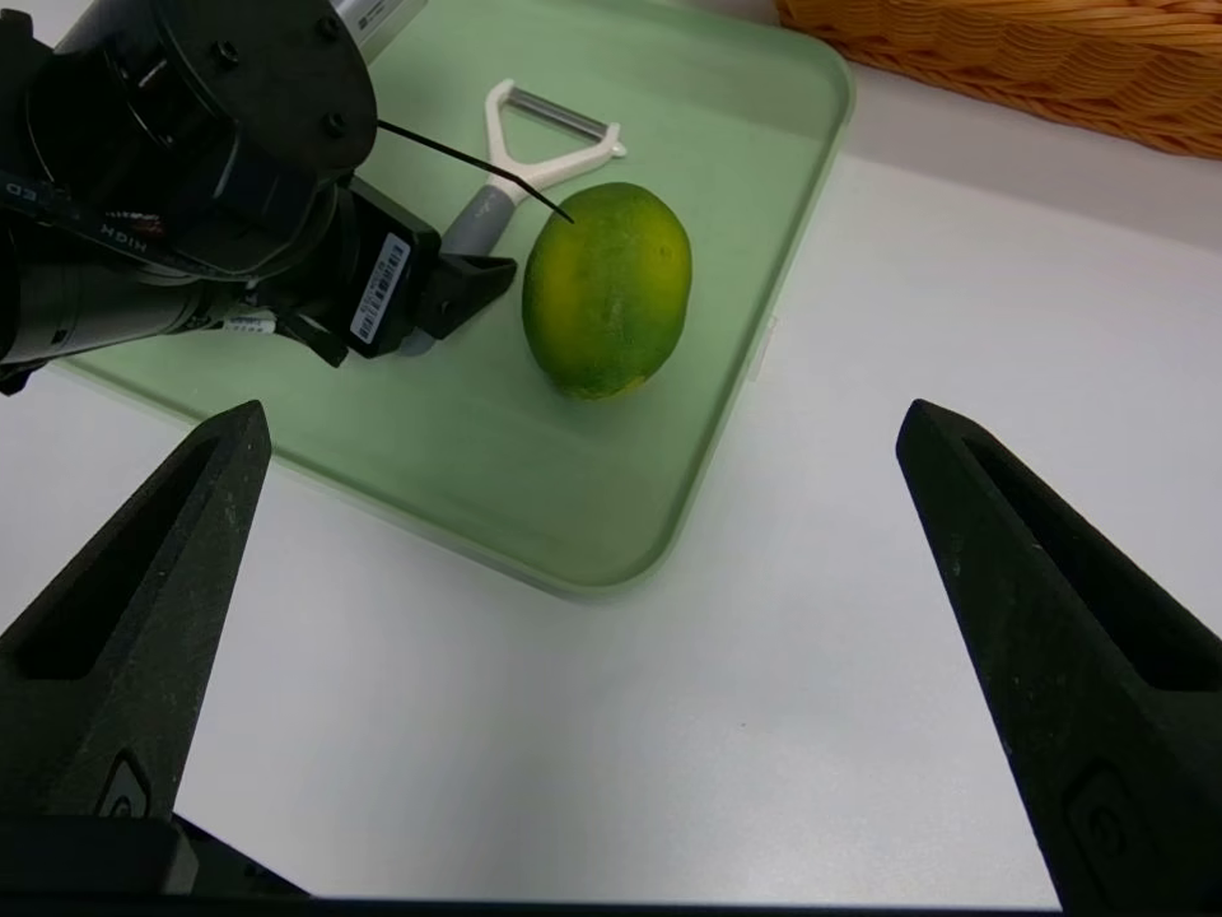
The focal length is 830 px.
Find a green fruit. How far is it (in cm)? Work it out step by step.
Position in the image: (607, 269)
Edge pixels: (607, 185), (607, 396)
Size in pixels = 396 - 185 = 211 px
True size: about 7.8 cm
Distance from the camera = focal length * true size / size in pixels = 830 * 7.8 / 211 = 30.7 cm
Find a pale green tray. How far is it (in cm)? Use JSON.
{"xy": [545, 482], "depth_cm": 33.9}
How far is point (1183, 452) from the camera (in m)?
0.31
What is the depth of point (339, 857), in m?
0.31
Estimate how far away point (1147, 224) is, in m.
0.33
